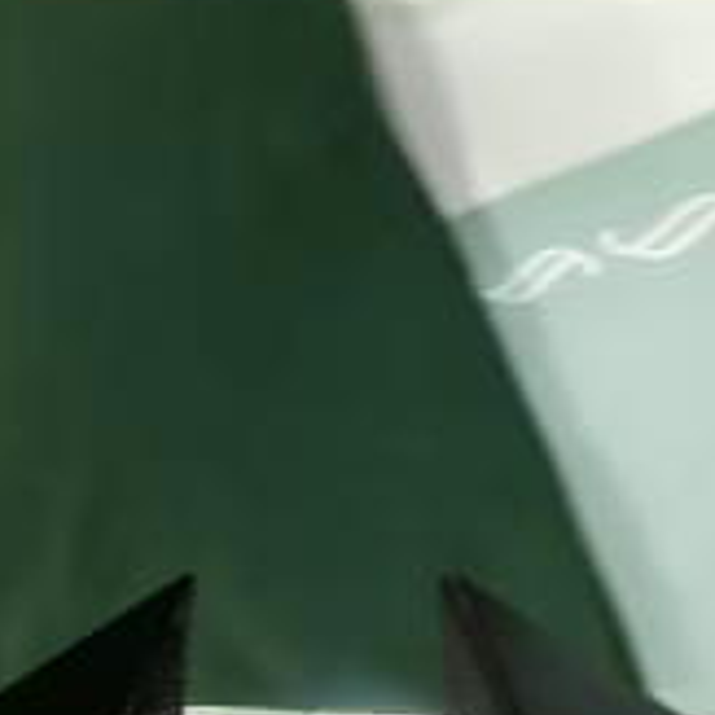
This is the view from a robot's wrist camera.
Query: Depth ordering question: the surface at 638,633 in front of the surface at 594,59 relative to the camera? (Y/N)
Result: N
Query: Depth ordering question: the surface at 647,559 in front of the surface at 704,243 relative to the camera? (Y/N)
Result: N
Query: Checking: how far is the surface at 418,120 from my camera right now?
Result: about 9.6 in
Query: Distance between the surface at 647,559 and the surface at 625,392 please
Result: about 1.7 in
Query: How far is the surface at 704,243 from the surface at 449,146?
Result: about 2.5 in
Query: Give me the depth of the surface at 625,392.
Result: about 9.5 in
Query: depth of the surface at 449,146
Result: about 9.6 in
